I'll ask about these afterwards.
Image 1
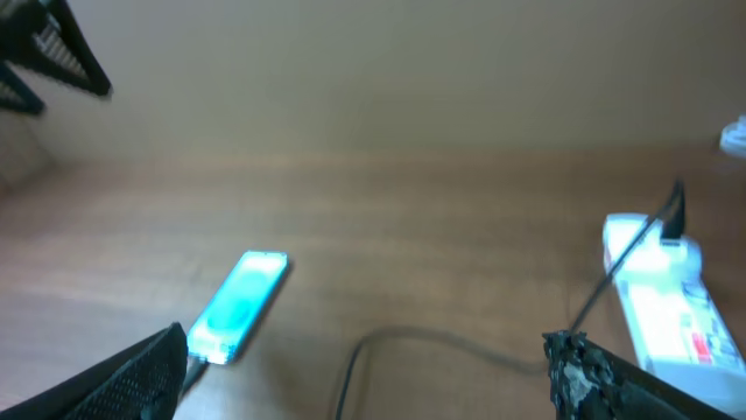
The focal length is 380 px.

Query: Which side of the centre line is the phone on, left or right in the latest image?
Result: Left.
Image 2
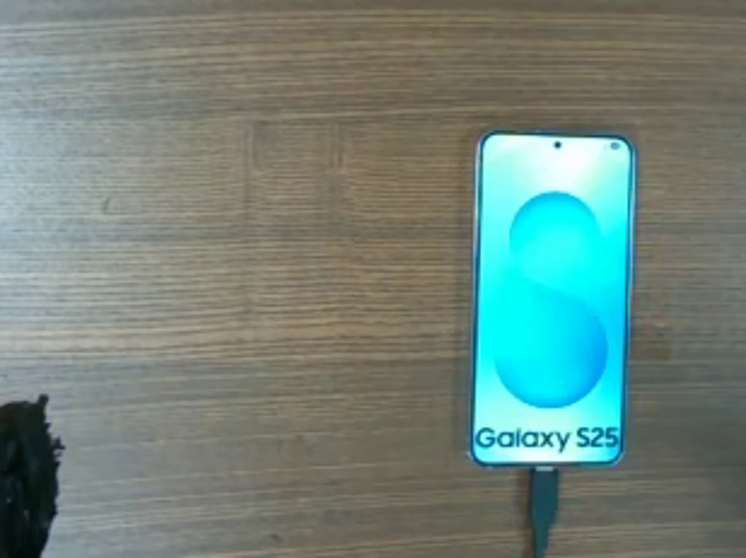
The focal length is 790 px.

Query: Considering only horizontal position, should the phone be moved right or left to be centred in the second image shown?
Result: Left.
